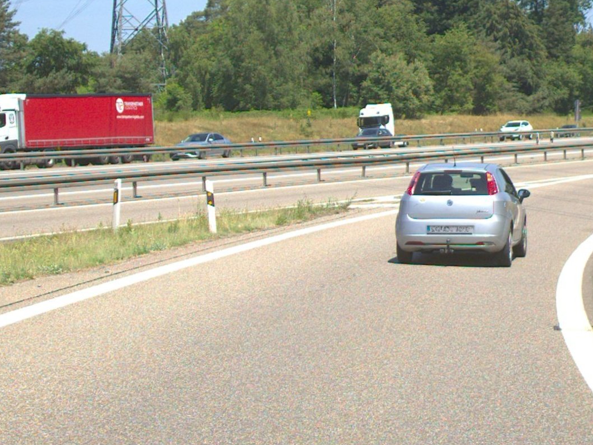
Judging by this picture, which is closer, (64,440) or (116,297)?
(64,440)

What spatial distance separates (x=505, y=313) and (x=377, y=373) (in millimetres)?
6001

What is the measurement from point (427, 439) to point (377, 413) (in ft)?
3.80

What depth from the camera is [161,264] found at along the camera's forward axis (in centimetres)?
2742

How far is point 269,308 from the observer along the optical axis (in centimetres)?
2051

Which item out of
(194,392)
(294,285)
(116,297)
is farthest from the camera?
(294,285)

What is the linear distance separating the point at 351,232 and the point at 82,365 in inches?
861

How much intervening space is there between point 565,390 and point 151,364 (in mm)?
3203

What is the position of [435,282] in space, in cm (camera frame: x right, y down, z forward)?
(180, 77, 2500)

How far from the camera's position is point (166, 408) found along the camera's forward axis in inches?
488

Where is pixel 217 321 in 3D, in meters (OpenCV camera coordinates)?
(-0.77, 0.95, 18.80)

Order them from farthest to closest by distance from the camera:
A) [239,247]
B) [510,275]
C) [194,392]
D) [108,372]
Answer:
1. [239,247]
2. [510,275]
3. [108,372]
4. [194,392]

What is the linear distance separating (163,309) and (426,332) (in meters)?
3.10

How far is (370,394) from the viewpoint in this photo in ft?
44.3

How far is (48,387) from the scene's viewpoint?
1342 centimetres

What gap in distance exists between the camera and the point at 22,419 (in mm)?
11730

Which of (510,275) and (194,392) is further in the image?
(510,275)

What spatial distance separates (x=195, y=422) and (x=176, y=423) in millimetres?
126

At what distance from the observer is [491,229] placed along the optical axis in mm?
26416

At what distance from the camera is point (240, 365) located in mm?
15113

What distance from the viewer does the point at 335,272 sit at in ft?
86.7

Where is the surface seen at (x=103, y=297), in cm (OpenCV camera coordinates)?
(-213, 82, 2147)

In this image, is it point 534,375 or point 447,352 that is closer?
point 534,375
